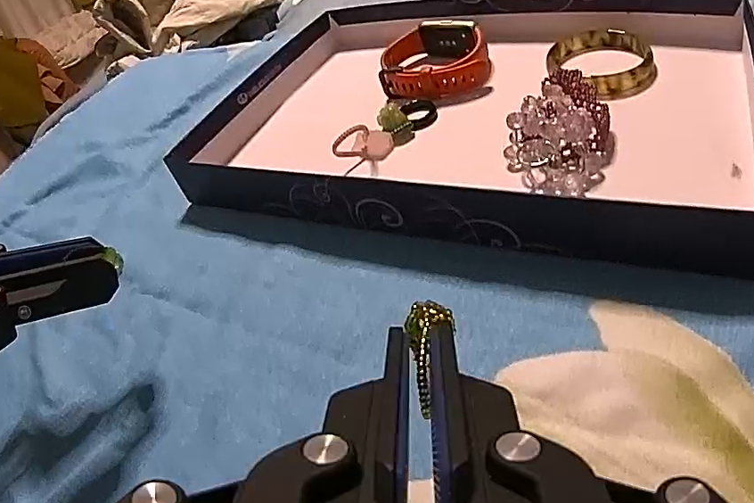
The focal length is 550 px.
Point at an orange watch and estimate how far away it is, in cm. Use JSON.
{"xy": [422, 84], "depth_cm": 30.4}
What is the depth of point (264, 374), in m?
0.198
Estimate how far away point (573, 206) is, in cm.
18.1
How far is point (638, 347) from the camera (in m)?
0.164
